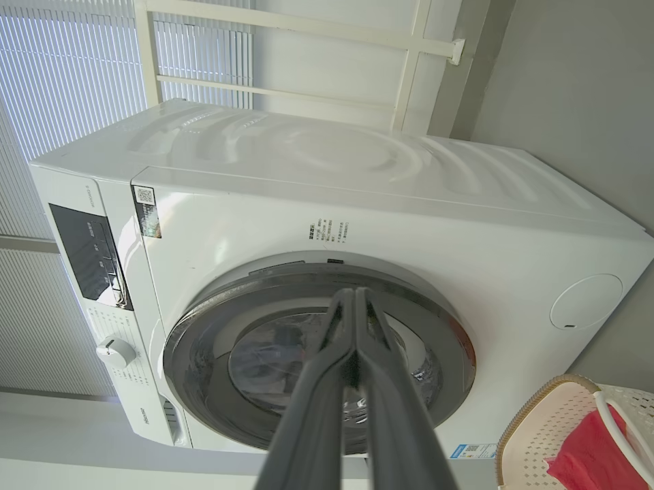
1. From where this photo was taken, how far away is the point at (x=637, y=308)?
Roughly 44.8 centimeters
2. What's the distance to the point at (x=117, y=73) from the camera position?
Roughly 109.5 centimeters
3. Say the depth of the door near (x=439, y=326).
Roughly 42.2 centimeters
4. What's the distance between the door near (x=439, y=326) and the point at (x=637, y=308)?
Roughly 30.7 centimeters
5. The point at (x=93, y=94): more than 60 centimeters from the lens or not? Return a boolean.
True
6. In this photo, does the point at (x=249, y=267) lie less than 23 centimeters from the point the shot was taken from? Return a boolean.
False
